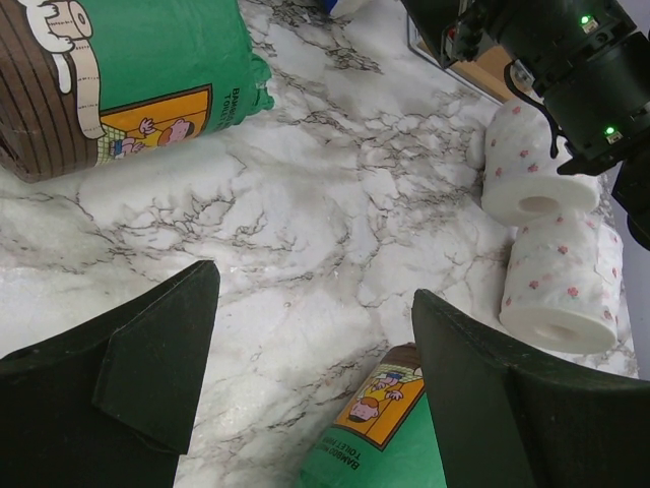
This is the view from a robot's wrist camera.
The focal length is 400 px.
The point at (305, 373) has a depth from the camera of 293 mm.
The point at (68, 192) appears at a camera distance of 223 mm.
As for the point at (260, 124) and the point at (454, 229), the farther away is the point at (454, 229).
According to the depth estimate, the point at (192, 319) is 116 mm from the camera.
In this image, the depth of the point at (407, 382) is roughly 260 mm.
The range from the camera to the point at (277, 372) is 281 mm.
